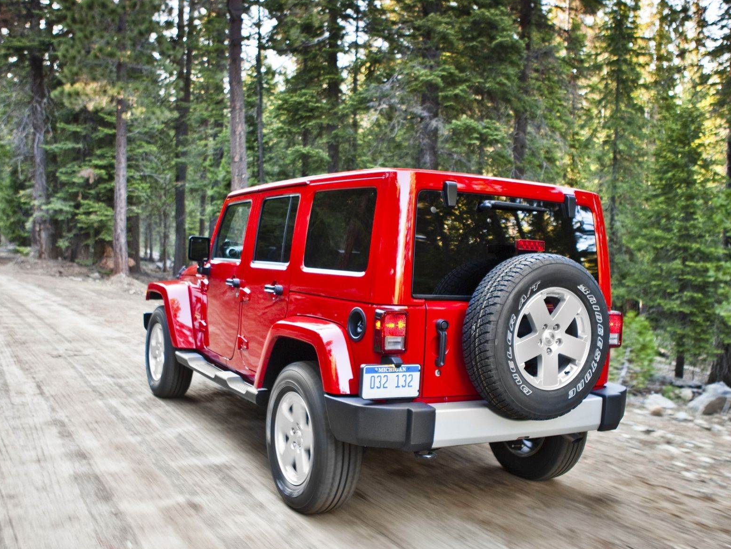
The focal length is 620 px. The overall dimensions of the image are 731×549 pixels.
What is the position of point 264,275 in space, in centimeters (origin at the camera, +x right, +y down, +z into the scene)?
(-73, 0, 447)

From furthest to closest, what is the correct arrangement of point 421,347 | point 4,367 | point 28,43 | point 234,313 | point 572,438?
point 28,43 → point 4,367 → point 234,313 → point 572,438 → point 421,347

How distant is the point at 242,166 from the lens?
15.6 meters

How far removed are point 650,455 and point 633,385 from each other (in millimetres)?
7297

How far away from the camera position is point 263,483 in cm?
409

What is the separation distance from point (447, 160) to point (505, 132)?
1.67m

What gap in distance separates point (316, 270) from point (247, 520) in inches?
59.5

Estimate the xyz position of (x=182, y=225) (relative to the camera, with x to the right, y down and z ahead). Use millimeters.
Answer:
(-8298, -2209, 27894)

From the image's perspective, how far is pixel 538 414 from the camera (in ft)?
10.9

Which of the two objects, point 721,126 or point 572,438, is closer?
point 572,438

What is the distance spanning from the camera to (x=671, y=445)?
539cm

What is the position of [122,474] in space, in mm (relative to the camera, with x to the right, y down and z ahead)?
(-1633, 1343, 4132)

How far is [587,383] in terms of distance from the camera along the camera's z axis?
3446 mm

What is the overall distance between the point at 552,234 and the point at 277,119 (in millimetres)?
16380

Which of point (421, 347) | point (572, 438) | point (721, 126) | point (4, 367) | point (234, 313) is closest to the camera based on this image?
point (421, 347)

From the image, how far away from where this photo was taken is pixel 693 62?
58.7 feet

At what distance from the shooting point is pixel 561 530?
140 inches

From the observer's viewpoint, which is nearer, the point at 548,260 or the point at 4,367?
the point at 548,260

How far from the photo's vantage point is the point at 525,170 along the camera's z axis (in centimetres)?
1764

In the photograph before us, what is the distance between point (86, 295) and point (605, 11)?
1762 centimetres

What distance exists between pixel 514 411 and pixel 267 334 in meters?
1.82

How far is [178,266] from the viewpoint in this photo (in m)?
28.2

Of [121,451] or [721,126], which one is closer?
[121,451]
